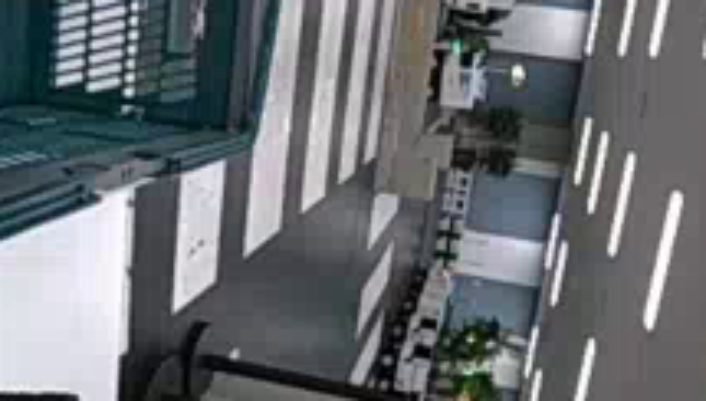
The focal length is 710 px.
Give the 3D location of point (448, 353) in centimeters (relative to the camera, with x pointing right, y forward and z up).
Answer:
(145.5, 1099.8, -235.0)

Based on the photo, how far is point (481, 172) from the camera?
13.769 metres

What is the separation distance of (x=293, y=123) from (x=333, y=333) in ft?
8.978

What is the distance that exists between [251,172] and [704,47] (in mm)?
4647

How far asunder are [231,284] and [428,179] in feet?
12.843

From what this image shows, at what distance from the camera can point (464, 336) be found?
11.095 m

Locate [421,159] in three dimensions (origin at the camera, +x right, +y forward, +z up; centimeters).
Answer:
(66.4, 693.7, 40.0)

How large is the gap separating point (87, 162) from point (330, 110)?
4207 millimetres

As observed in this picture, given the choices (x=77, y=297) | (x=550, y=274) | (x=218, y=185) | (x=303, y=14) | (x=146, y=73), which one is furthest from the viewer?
(x=550, y=274)

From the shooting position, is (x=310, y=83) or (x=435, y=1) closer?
(x=310, y=83)

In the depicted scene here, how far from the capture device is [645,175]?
752.8 cm

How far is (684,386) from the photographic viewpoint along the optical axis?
513.1 centimetres

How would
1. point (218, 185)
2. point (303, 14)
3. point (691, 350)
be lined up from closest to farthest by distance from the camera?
1. point (218, 185)
2. point (303, 14)
3. point (691, 350)

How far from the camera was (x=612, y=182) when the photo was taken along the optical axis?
941.8cm

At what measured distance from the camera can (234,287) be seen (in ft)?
10.785

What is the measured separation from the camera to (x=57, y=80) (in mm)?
465

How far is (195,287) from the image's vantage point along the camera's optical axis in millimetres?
2831

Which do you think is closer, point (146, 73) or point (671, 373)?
point (146, 73)

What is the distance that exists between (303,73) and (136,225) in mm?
1768

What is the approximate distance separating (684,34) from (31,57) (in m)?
7.400

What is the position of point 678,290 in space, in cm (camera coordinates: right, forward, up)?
(259.7, 571.6, -72.3)

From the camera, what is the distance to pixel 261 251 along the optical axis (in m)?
3.607

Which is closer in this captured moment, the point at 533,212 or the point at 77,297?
the point at 77,297
